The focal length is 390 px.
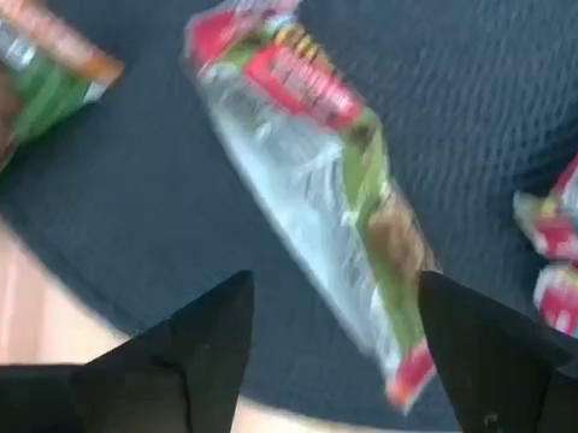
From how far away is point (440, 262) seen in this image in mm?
133

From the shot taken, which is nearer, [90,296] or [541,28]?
[541,28]

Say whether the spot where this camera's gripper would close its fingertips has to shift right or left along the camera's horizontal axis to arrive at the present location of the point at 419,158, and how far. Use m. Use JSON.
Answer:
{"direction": "right", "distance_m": 0.029}

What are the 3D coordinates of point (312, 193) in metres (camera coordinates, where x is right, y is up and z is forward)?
(0.007, 0.007, 0.115)

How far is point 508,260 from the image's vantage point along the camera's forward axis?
0.429 ft

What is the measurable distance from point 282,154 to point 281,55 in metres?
0.03

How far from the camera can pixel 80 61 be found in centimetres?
11.5

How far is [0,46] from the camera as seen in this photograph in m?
0.11

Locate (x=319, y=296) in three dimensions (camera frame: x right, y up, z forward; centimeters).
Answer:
(1.1, -2.9, 14.0)

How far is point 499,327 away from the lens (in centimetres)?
6.9

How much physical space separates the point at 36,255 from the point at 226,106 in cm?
9.8

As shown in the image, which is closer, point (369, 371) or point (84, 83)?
point (84, 83)

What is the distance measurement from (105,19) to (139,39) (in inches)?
0.48

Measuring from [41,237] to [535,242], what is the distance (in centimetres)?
17.1

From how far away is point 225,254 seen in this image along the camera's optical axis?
5.50 inches

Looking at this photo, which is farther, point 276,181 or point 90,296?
point 90,296

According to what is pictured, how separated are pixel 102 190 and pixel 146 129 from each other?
0.03 metres

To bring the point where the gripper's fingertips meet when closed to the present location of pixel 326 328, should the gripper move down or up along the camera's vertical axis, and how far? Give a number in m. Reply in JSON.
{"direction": "down", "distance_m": 0.022}

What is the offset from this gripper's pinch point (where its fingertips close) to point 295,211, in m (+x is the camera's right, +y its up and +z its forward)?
(-0.012, 0.021, 0.010)

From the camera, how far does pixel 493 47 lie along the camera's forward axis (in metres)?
0.12

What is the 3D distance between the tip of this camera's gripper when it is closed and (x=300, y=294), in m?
0.04

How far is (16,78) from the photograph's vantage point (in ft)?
0.36

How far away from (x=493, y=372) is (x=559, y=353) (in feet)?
0.04

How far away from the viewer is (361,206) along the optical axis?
113 millimetres

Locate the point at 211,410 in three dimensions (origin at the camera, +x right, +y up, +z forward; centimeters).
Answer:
(-1.4, -3.6, 7.1)
